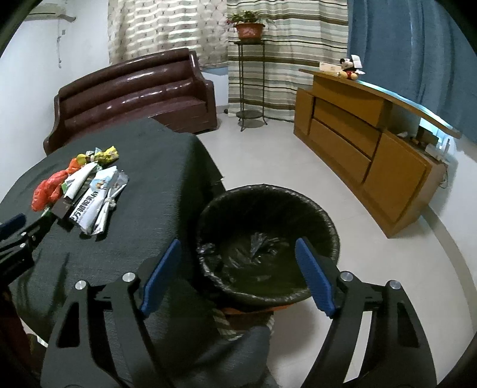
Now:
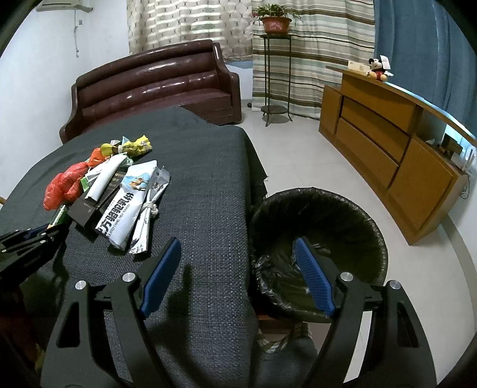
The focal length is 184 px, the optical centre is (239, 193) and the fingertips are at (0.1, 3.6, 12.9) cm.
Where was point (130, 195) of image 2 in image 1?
[95, 193]
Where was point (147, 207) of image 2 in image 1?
[107, 201]
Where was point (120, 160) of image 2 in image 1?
[92, 167]
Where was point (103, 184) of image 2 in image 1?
[78, 187]
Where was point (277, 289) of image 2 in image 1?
[220, 274]
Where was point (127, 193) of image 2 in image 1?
[93, 191]
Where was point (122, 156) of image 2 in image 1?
[93, 164]
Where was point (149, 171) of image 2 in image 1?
[110, 174]
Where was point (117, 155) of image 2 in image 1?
[89, 163]
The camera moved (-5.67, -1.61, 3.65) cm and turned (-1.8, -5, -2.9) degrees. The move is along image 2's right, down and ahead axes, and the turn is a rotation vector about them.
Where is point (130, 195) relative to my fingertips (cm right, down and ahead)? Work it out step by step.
In image 1: (95, 193)
Lens distortion: too large to triangulate
Depth ≈ 15.1 cm
Right of the camera ≈ -10.2 cm
Down from the camera ≈ 0.3 cm
Offset = (right, down, depth) − fingertips = (-10.2, 0.3, 15.1) − (0.1, 3.6, 12.9) = (-10.3, -3.3, 2.2) cm
Between the fingers? no
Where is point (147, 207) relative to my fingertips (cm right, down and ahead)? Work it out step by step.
In image 1: (107, 201)
Lens distortion: too large to triangulate
Depth ≈ 15.2 cm
Right of the camera ≈ -8.4 cm
Down from the camera ≈ 1.3 cm
Offset = (right, down, depth) − fingertips = (-8.4, 1.3, 15.2) − (0.1, 3.6, 12.9) = (-8.5, -2.3, 2.3) cm
Between the fingers? no
